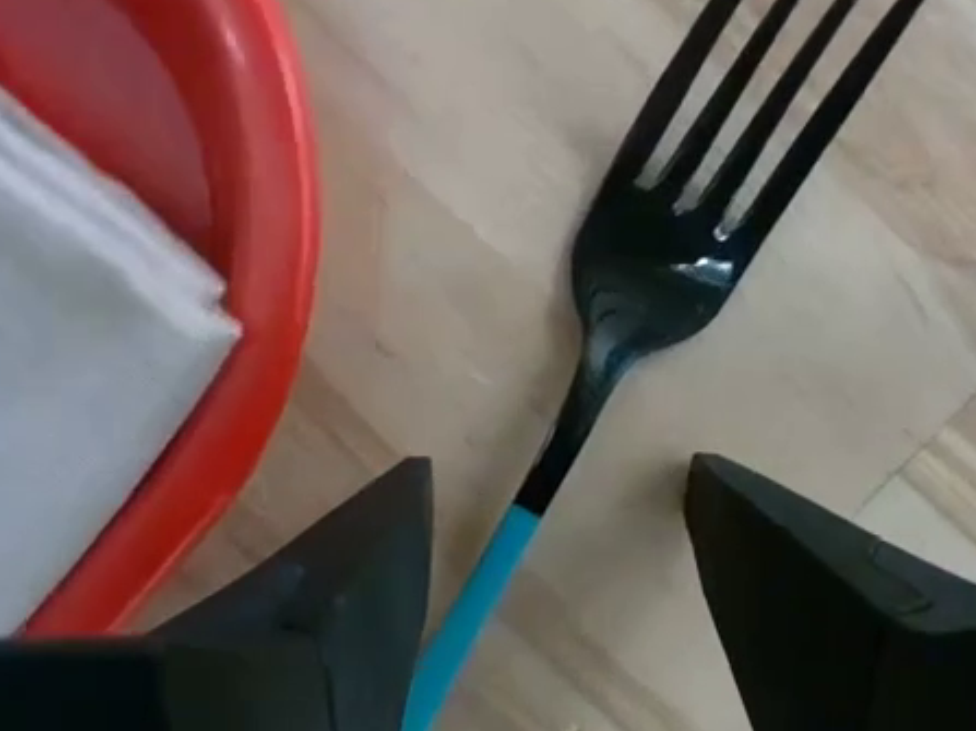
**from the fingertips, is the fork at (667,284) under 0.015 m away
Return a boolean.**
false

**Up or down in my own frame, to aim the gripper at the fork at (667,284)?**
up

